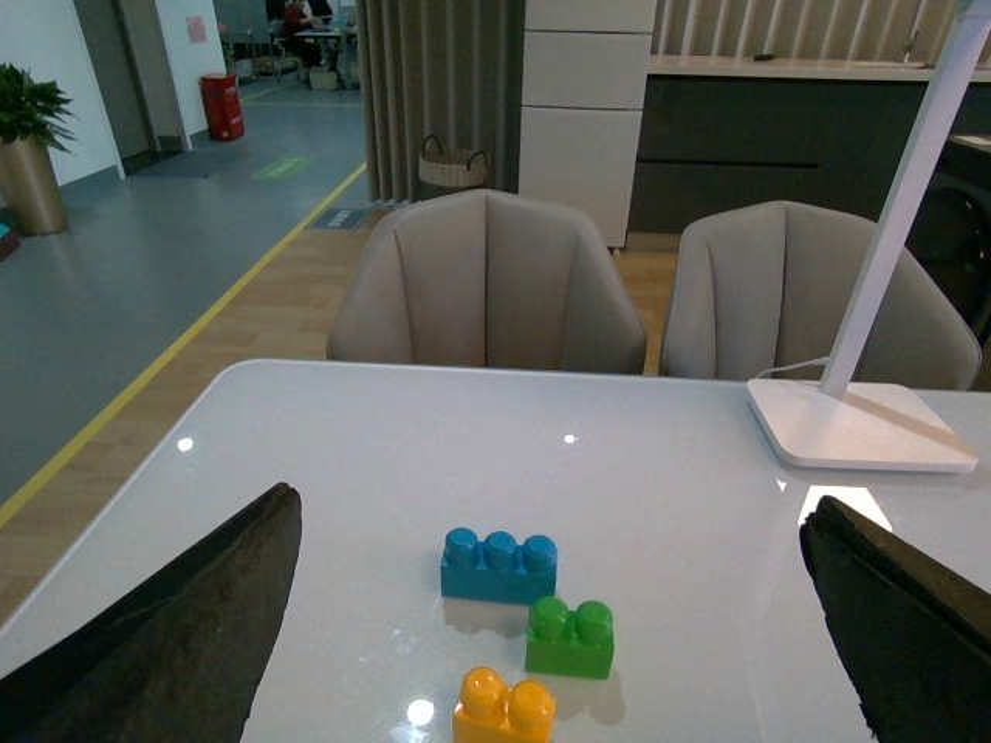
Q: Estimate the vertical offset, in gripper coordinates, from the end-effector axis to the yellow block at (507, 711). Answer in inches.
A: 11.9 down
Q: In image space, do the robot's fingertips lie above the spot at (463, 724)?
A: yes
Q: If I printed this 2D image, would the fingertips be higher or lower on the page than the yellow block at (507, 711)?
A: higher
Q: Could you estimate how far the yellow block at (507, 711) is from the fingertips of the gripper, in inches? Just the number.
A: 13.3
